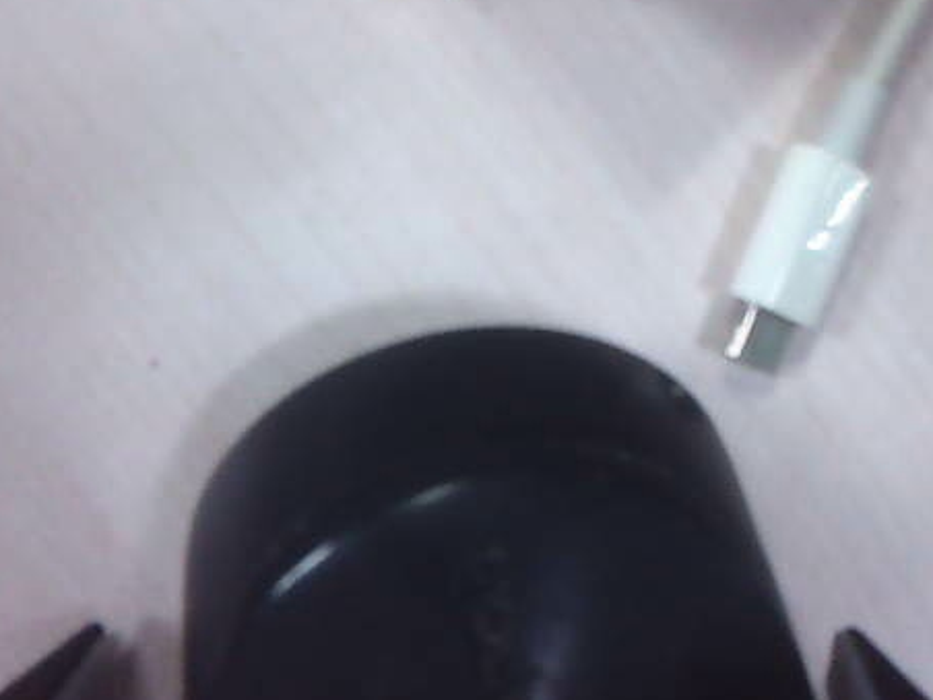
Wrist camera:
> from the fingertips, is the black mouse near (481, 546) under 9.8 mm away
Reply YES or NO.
NO
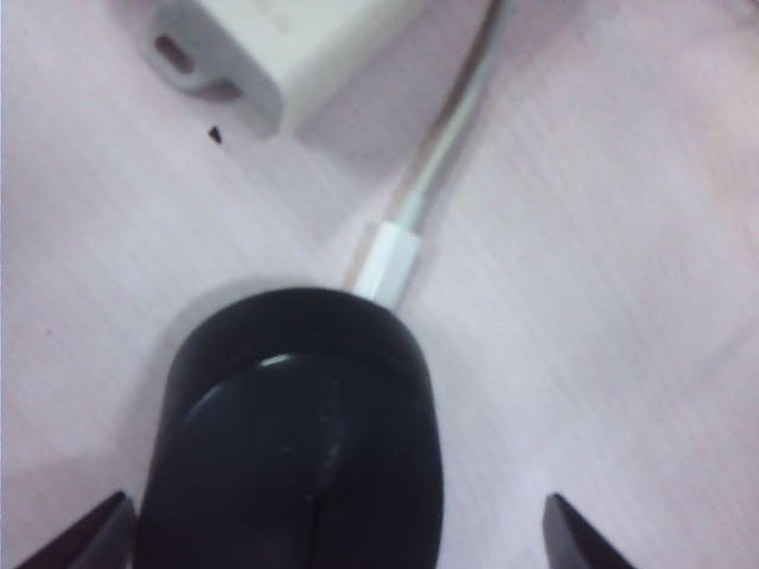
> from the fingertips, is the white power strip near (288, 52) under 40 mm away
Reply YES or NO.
NO
